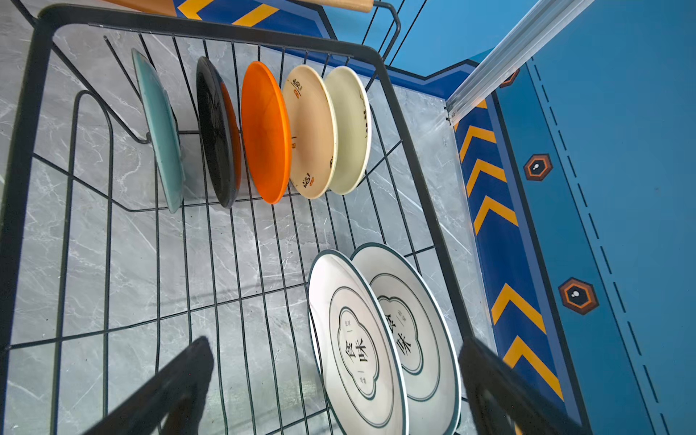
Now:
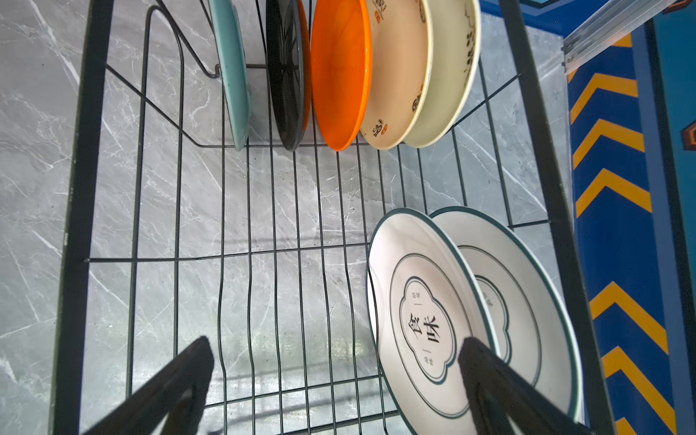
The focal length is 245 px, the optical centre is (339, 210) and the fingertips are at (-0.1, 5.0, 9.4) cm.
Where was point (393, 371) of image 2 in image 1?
[338, 398]
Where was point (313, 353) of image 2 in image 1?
[262, 402]
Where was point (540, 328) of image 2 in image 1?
[437, 338]
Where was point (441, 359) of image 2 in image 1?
[370, 376]
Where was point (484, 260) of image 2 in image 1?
[396, 284]
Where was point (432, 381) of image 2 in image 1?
[367, 398]
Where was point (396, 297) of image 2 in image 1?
[334, 328]
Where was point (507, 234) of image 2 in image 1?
[404, 263]
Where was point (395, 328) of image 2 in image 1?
[336, 357]
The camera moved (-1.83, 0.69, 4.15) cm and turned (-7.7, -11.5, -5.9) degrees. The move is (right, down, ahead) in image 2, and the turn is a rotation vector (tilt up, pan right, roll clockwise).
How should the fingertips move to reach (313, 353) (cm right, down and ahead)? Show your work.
Match in image 1: (262, 402)
Lens distortion: small, but non-square pixels can throw off triangulation
Depth by eye ≈ 27.8 cm
Right of the camera ≈ -2.9 cm
Down from the camera ≈ 15.3 cm
Offset = (right, down, depth) - fingertips = (-2.9, 15.3, 27.8) - (-0.1, 5.0, 9.4) = (-2.8, 10.3, 18.4) cm
Would closing now pinch that exact spot? no
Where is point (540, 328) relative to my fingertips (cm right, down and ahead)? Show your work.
Match in image 1: (437, 338)
Lens distortion: small
With the camera's turn undone = (437, 338) rotated by (7.7, 11.5, 5.9) degrees = (478, 321)
Shift in x = 478 - 540 = -62 px
Pixels from centre = 478 - 339 = 139 px
Depth = (focal length · move right - pixels from centre · move ahead) / shift = (245 · (-1.83) - 139 · 4.15) / (-62) = (-448.35 - 576.85) / (-62) = -1025.2 / (-62) = 16.5 cm
Right of the camera ≈ 13.6 cm
Down from the camera ≈ 7.5 cm
Offset = (right, down, depth) - fingertips = (13.6, 7.5, 16.5) - (-0.1, 5.0, 9.4) = (13.7, 2.5, 7.1) cm
Would closing now pinch that exact spot? no
